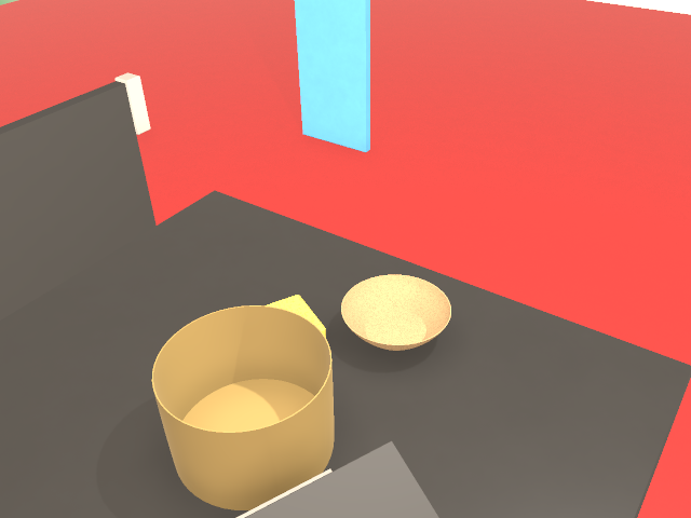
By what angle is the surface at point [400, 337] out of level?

Approximately 0 deg.

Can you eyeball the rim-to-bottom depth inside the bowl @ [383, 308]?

Approximately 1 inch.

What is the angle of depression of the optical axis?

Approximately 36 deg.

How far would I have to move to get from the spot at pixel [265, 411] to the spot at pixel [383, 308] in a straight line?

Approximately 7 inches.

